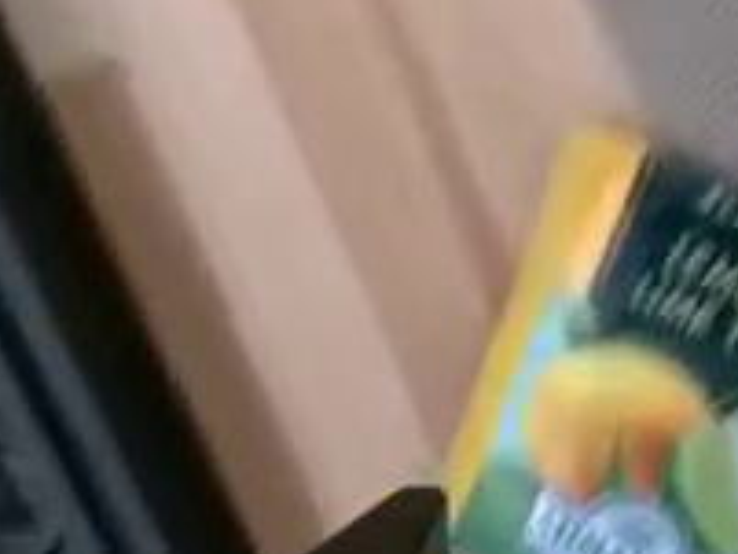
Q: Could you tell me how far apart the spot at x=596, y=16 and the yellow-green sachet at x=725, y=420 really are?
A: 6.1 cm
Q: what is distance of the spot at x=420, y=166 to the camera
A: 17.9 cm
Q: Of the yellow-green sachet at x=725, y=420 and the spot at x=93, y=537, which sits deeper in the scene?
A: the spot at x=93, y=537
Q: Camera-to-spot at x=269, y=350 range?
A: 20.2 cm
